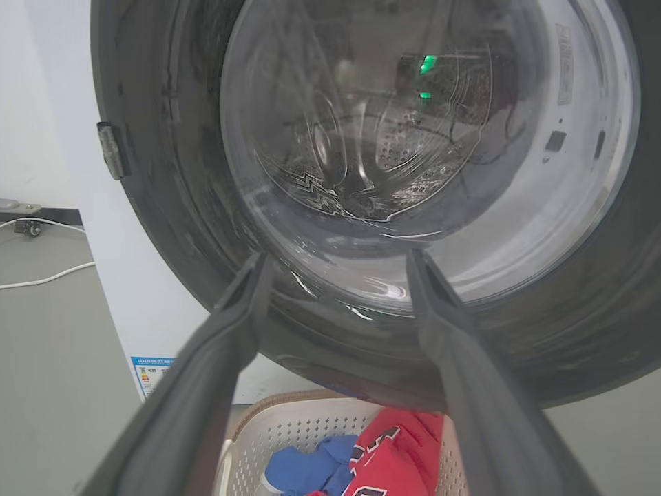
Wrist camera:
camera depth of pixel column 43, row 474: 481 millimetres
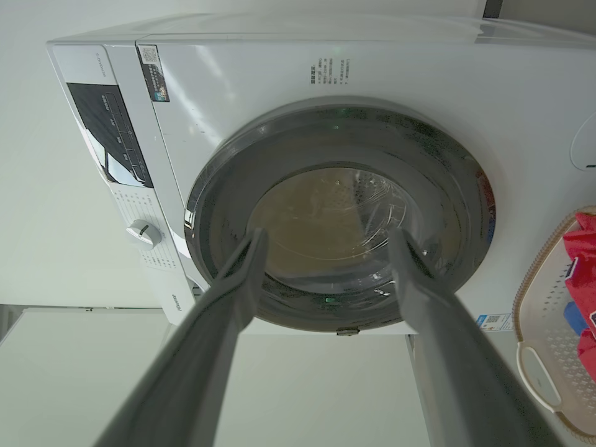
camera depth of pixel column 315, row 92: 379 millimetres
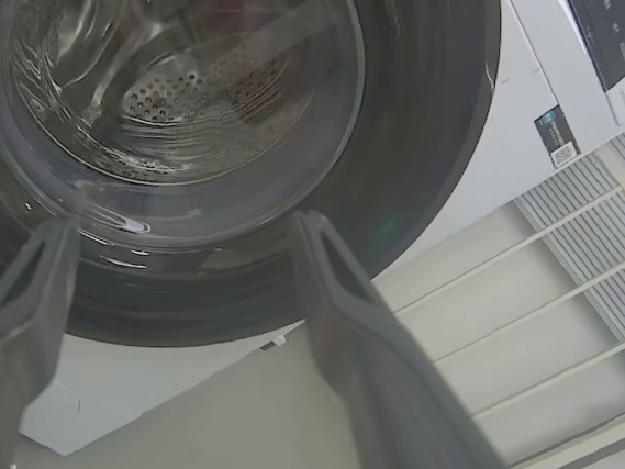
camera depth of pixel column 314, row 414: 1614 millimetres
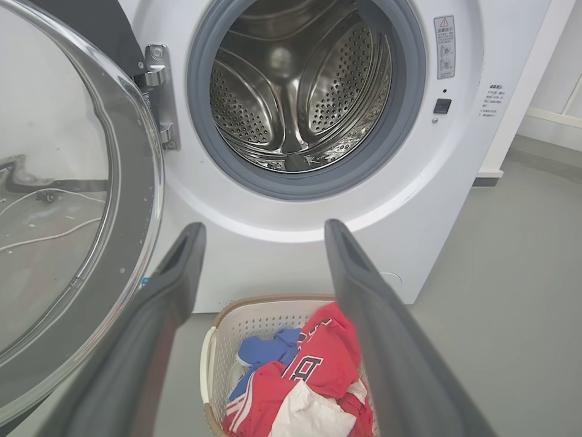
camera depth of pixel column 47, row 232: 268 millimetres
